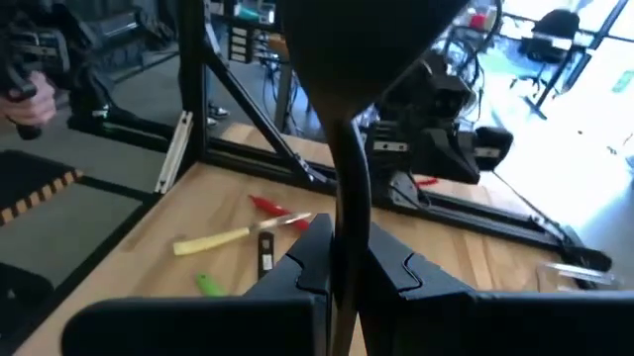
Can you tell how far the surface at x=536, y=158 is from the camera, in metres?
2.883 metres.
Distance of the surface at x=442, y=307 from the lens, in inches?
1.8 inches.
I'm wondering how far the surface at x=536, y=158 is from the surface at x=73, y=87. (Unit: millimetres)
3346 millimetres.
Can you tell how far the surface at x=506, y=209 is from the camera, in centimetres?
66.7 centimetres.
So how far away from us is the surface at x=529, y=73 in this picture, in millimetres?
3898 millimetres.
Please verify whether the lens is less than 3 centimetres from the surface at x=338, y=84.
No.
